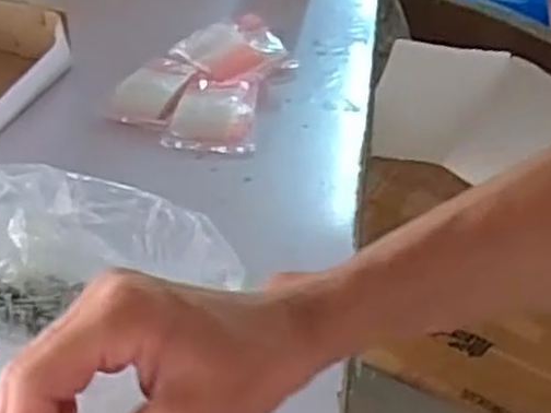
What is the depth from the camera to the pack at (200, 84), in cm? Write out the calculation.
Edge pixels: (110, 117), (291, 62)
Actual span parallel to the image plane ≈ 17.7 cm
Span in the image = √((291 - 110)² + (117 - 62)²) = 189 px
Focal length ≈ 810 px
Distance = focal length × actual span / span in the image = 810 × 17.7 / 189 = 75.9 cm
